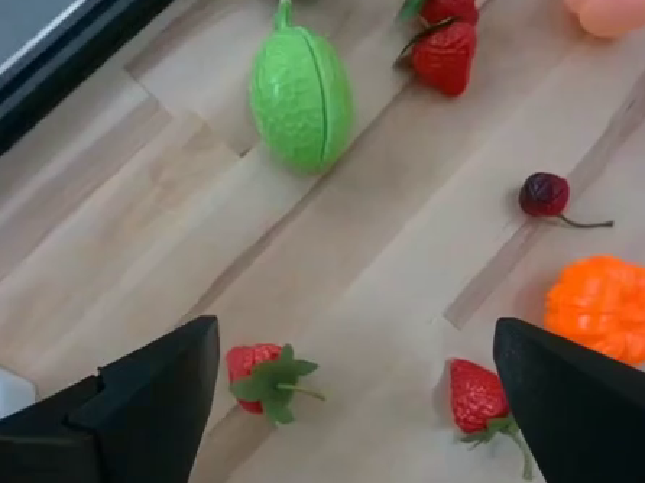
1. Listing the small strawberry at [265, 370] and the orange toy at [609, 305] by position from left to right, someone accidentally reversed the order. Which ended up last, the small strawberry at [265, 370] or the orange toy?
The small strawberry.
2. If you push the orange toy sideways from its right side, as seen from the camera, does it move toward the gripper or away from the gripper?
Toward the gripper.
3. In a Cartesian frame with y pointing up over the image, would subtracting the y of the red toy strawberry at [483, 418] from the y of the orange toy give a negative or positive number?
Positive.
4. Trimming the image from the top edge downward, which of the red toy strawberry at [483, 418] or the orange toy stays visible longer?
The red toy strawberry.
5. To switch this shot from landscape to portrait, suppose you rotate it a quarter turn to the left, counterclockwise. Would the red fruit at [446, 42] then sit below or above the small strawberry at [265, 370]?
Above.
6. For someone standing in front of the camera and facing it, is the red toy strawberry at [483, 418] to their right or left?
Left.
